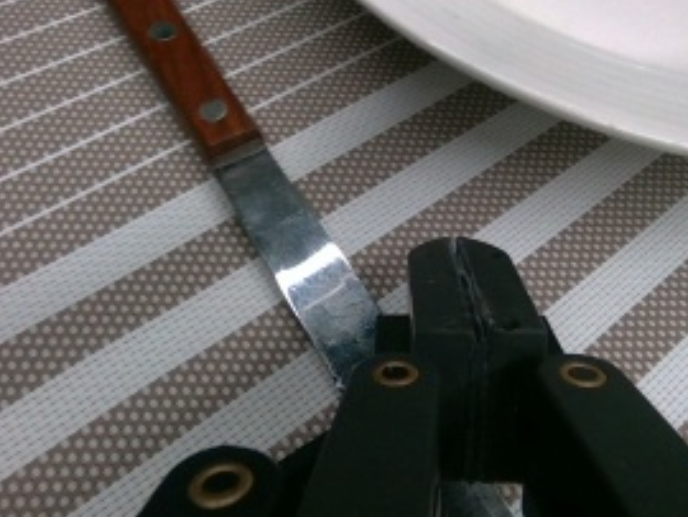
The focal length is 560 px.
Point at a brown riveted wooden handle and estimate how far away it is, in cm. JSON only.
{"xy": [164, 36], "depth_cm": 13.6}
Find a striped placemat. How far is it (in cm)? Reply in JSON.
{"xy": [87, 345], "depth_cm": 10.4}
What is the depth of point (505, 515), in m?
0.082
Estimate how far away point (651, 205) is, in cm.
13.2
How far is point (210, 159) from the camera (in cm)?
12.2
